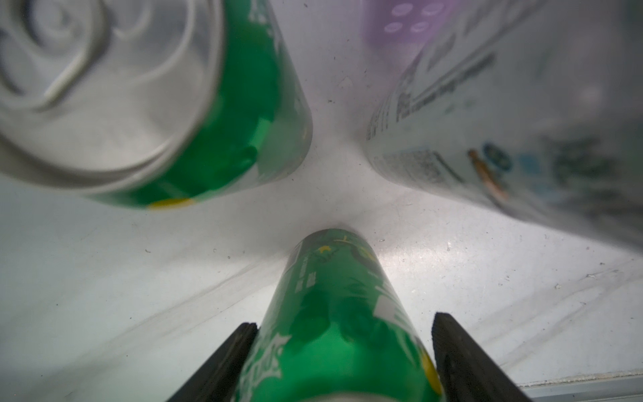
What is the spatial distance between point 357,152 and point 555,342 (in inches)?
8.38

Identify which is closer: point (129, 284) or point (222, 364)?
point (222, 364)

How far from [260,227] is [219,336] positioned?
85mm

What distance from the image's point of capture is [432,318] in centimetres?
17.2

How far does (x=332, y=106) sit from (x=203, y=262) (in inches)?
5.15

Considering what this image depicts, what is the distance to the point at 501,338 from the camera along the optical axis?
177mm

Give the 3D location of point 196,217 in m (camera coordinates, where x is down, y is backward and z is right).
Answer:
(0.010, -0.150, -0.091)

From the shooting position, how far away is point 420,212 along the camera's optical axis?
157 mm

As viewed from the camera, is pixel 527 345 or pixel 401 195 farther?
pixel 527 345

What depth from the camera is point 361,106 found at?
0.141 m

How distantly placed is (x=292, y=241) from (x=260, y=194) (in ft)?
0.122

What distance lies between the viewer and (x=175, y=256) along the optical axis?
0.154 m

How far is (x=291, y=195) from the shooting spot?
150 millimetres

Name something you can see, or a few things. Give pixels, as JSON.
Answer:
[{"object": "green can", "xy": [334, 278]}]

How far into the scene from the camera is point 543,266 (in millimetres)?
167

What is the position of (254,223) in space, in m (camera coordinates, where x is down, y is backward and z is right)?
(0.014, -0.153, -0.053)

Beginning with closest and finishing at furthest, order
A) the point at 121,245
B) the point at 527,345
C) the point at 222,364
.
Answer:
the point at 222,364, the point at 121,245, the point at 527,345

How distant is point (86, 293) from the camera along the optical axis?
0.508 ft
